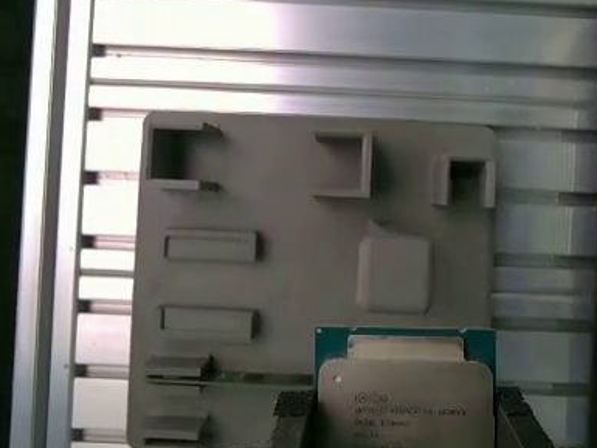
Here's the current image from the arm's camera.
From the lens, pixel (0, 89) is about 1279 millimeters away.
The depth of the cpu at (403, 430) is 150 millimeters.
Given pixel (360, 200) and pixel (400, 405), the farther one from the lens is pixel (360, 200).
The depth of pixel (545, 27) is 365 millimeters.
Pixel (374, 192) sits 376 millimeters from the camera.
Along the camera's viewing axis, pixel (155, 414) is 393 millimeters out.
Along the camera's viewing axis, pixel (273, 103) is 385 millimeters out.
